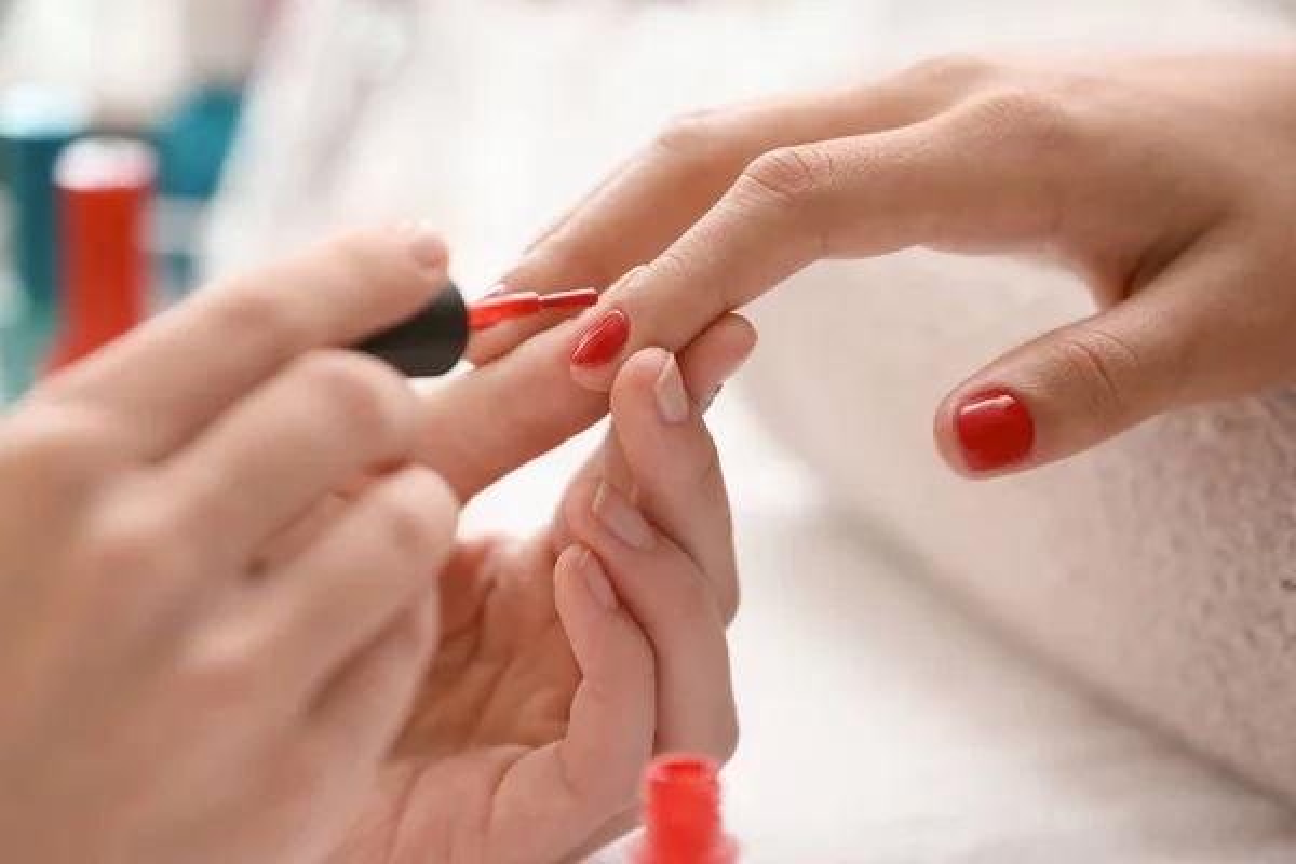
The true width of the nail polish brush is 0.012 meters.
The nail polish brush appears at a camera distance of 0.385 meters.
